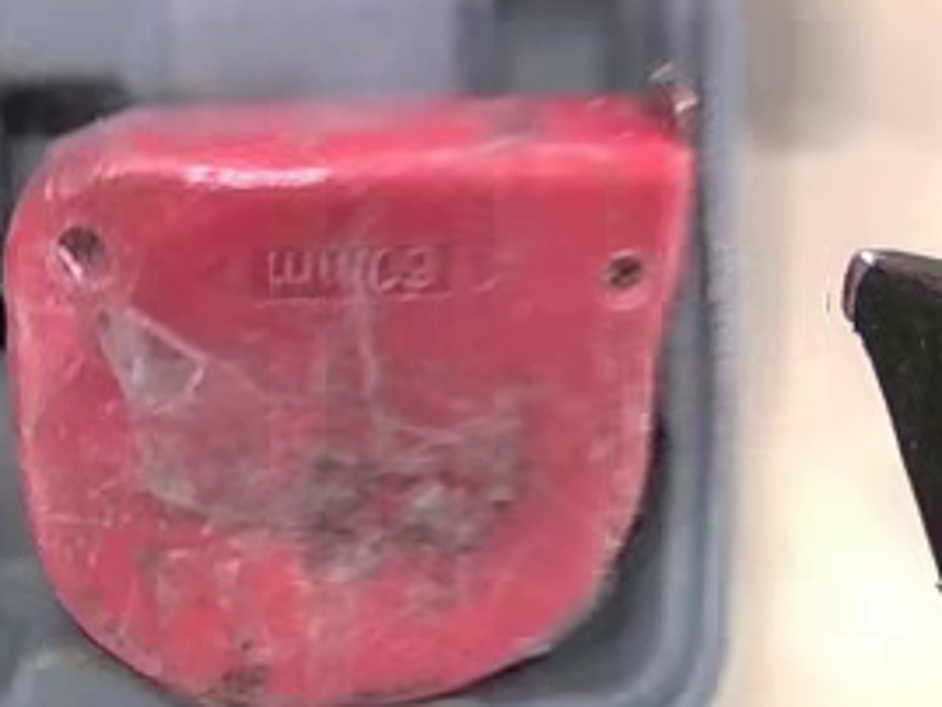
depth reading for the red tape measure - 0.115m.
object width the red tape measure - 0.055m.
